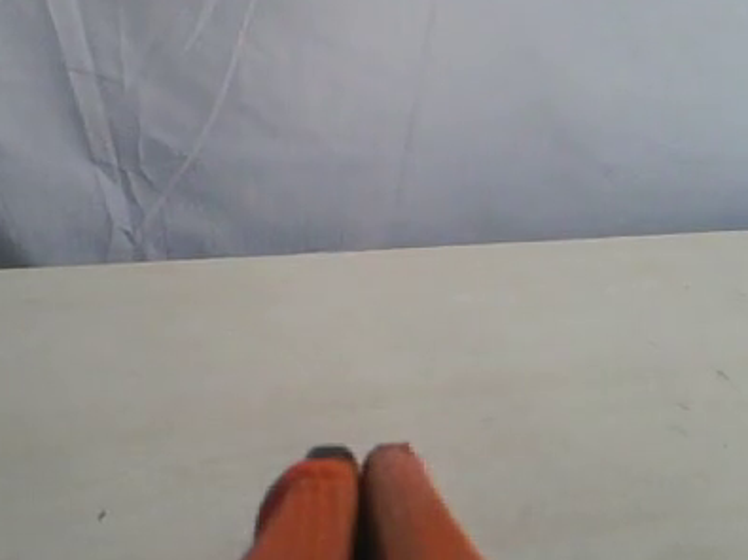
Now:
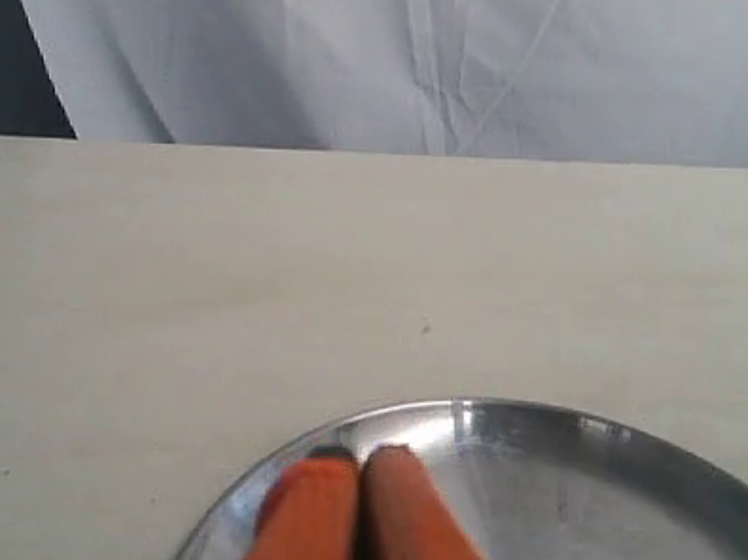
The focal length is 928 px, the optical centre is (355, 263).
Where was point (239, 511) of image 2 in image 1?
out of view
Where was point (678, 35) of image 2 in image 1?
[346, 107]
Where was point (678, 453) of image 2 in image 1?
out of view
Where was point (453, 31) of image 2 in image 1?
[126, 112]
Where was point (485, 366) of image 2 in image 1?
[165, 554]
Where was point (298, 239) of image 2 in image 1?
out of view
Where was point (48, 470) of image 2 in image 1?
out of view
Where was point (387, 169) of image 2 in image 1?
[64, 290]
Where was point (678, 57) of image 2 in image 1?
[348, 126]
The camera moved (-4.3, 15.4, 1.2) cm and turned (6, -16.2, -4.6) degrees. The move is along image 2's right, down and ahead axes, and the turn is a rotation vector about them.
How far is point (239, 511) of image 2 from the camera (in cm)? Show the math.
Match in image 1: out of view, so can't triangulate
Estimated depth ≈ 37.4 cm
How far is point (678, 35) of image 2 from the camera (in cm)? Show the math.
Match in image 1: (346, 107)
Lens distortion: small
Without the rotation = (346, 107) rotated by (-6, 16.2, 4.6) degrees = (622, 212)
Disparity in y = 212 - 35 = 177 px
Pixels from centre = 212 - 263 = -51 px
Depth = (focal length × move down - pixels from centre × move ahead) / disparity = (928 × 15.4 - (-51) × 1.2) / 177 = (14291.2 - (-61.2)) / 177 = 14352.4 / 177 = 81.1 cm
